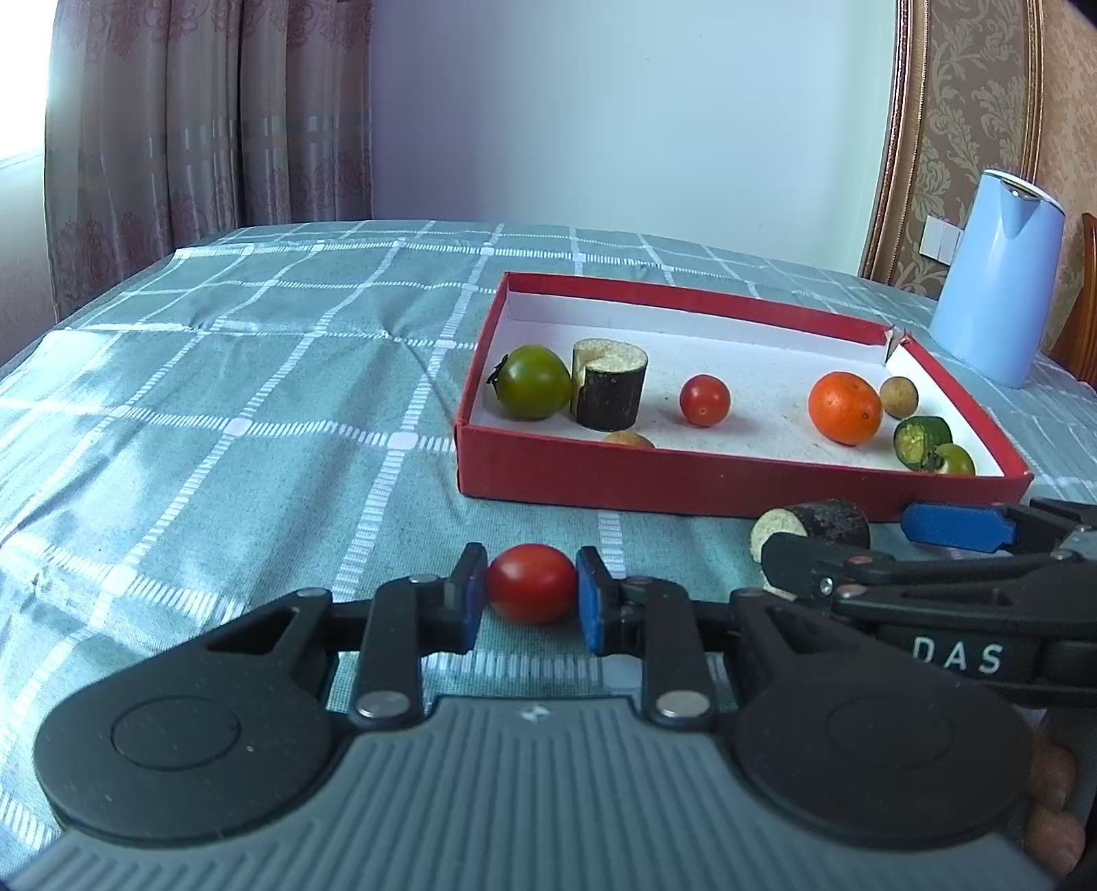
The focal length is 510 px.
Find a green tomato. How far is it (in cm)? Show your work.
Position in the image: (531, 382)
Opposite edges: (510, 352), (553, 413)
Apparent size = √((553 − 510)² + (413 − 352)²) = 75 px
Actual size ≈ 3.5 cm
Depth = focal length × actual size / apparent size = 510 × 3.5 / 75 = 23.8 cm
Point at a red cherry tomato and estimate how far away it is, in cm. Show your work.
Position in the image: (531, 580)
Opposite edges: (531, 544), (531, 624)
Apparent size = 624 − 544 = 80 px
Actual size ≈ 2.4 cm
Depth = focal length × actual size / apparent size = 510 × 2.4 / 80 = 15.3 cm
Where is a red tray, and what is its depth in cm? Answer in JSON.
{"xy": [520, 468], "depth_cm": 19.1}
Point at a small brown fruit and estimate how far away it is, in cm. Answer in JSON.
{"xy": [897, 394], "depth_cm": 27.6}
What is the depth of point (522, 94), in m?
1.004
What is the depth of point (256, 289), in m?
0.390
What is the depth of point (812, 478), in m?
0.182
